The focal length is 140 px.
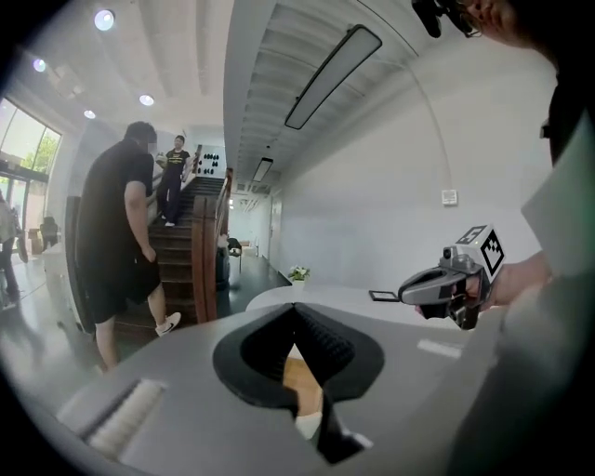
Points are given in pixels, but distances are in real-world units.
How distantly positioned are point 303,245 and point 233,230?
162.42 inches

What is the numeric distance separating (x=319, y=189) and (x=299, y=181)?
2.349 feet

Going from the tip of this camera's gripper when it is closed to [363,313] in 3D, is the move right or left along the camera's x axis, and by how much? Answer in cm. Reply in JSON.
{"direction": "right", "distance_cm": 29.2}

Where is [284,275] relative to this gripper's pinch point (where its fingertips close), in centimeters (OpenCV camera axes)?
(-25.5, 82.6, 293.9)

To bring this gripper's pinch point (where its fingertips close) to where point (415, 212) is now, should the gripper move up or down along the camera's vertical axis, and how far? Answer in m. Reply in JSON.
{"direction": "up", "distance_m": 0.215}

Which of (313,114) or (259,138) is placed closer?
(313,114)

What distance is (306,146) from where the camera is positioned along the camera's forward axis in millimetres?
2243

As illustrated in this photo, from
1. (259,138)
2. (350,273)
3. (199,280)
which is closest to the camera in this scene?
(199,280)

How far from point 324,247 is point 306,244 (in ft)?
1.596

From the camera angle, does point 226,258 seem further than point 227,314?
Yes

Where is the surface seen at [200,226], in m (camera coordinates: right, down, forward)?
(-0.651, -0.068, 0.859)

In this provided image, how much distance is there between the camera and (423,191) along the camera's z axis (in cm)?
71.1

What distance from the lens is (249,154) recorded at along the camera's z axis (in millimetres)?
2569

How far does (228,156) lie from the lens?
2250 millimetres

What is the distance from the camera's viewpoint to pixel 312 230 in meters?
2.008

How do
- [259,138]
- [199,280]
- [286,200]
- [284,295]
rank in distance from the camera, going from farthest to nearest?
[286,200] → [259,138] → [199,280] → [284,295]

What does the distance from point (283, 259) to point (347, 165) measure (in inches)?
91.96

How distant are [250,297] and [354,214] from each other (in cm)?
189.7

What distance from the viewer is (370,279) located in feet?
3.584

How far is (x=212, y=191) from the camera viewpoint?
3.451 m

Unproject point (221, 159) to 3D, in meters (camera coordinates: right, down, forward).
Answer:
(-3.338, -3.503, 5.513)

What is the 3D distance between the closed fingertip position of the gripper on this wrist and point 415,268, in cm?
103.8

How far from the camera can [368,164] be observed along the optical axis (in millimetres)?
1121

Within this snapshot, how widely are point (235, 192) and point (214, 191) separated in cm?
98.1

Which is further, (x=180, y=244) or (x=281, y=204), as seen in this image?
(x=281, y=204)

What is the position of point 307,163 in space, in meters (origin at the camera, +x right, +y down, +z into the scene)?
(0.205, -1.238, 2.214)

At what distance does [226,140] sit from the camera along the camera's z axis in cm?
175.2
